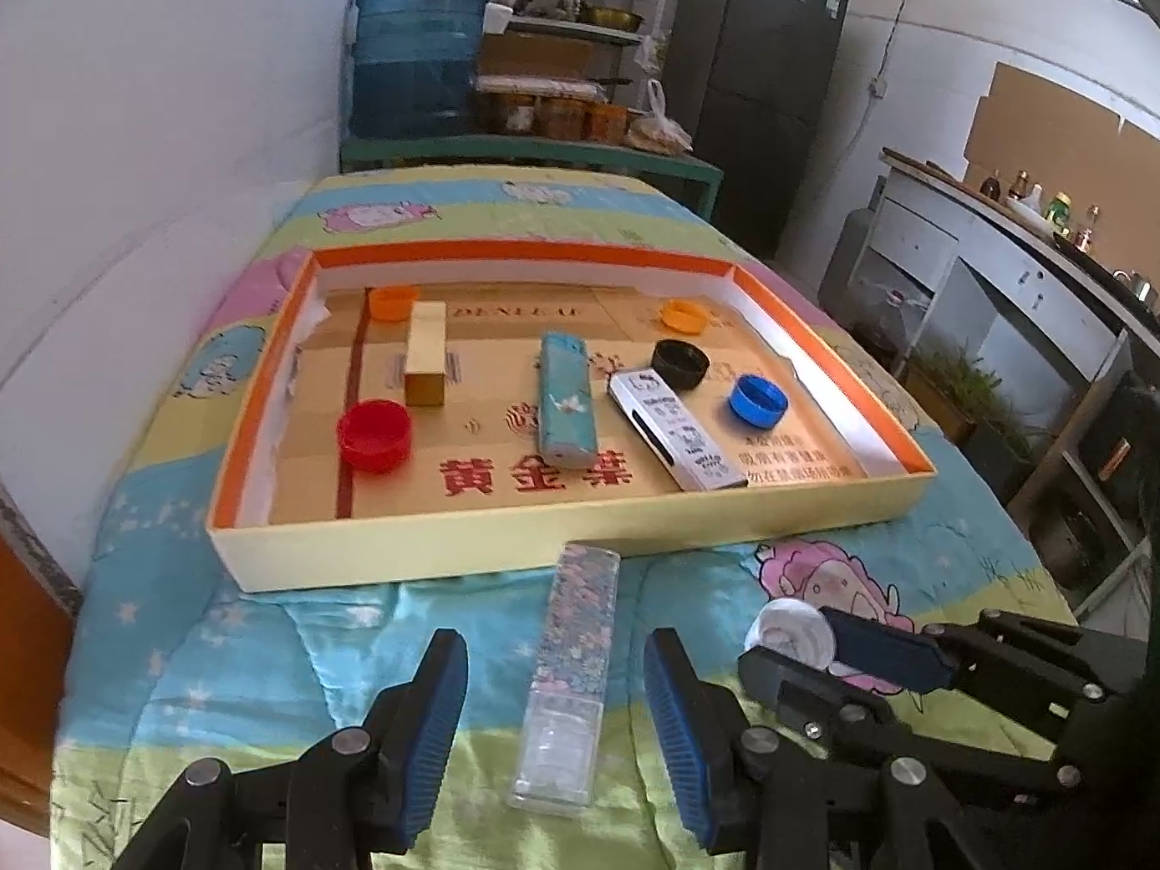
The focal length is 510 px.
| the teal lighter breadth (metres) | 0.02 |
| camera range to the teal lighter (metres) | 0.20 |
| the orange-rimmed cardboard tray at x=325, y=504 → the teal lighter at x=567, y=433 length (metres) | 0.10 |
